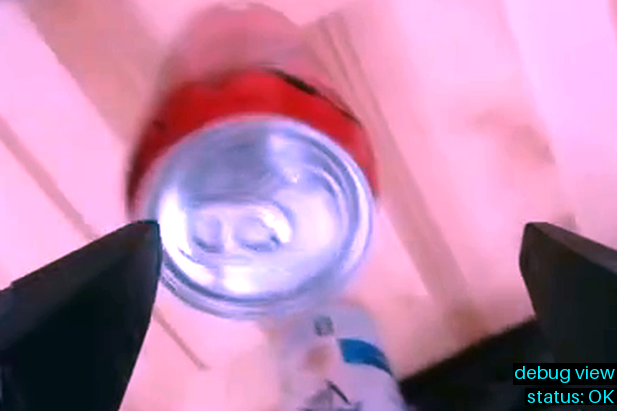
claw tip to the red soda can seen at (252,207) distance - 2.5 centimeters
